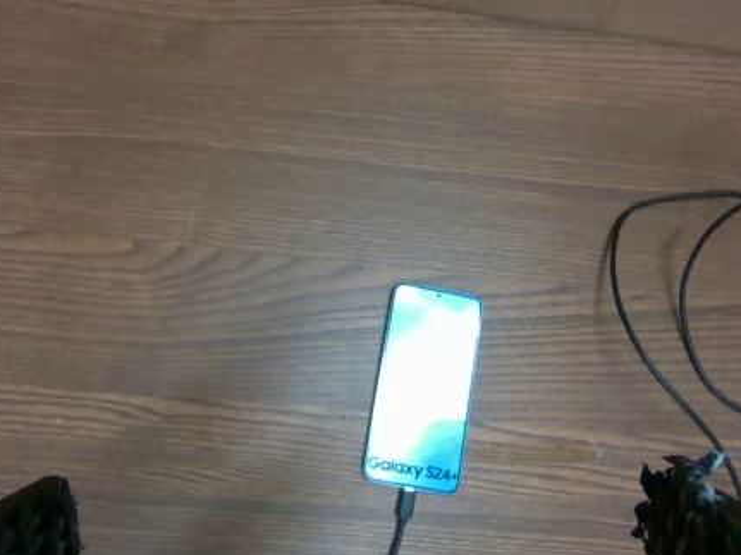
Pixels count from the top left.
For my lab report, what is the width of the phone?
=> It measures about 7.5 centimeters.
